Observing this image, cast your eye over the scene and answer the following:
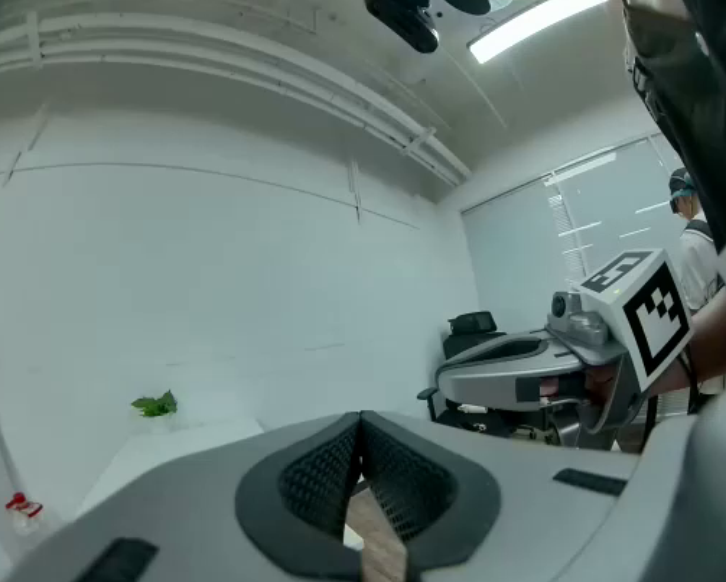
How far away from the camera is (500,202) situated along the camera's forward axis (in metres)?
1.613

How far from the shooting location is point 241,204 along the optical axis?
39.33 inches

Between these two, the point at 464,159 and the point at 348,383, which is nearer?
the point at 348,383

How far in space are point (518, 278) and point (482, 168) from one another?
98.7 centimetres

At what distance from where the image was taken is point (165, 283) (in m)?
0.744

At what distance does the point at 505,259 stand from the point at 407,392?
131.8cm

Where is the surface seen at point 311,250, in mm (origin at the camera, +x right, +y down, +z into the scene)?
(-287, -228, 1192)

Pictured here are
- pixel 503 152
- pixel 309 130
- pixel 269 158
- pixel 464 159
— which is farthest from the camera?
pixel 464 159

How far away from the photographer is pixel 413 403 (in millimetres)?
1470

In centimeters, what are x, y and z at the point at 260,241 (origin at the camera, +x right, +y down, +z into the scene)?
(-51.4, -25.5, 103.2)

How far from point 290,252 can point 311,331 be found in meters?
0.437

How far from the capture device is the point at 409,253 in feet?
5.496

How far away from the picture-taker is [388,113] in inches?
47.11

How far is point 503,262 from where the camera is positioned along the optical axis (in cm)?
165.8

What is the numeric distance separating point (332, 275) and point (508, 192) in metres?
1.561

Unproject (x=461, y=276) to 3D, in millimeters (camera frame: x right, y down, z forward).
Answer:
(906, -142, 1944)

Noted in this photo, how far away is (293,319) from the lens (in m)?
1.068

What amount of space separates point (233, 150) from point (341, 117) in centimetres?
66.8

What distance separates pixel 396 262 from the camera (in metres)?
1.573

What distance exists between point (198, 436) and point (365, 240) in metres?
1.365

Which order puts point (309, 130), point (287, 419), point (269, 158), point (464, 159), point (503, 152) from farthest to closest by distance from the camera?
1. point (464, 159)
2. point (503, 152)
3. point (309, 130)
4. point (269, 158)
5. point (287, 419)

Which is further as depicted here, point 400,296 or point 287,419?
point 400,296

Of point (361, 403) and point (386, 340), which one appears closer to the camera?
point (361, 403)
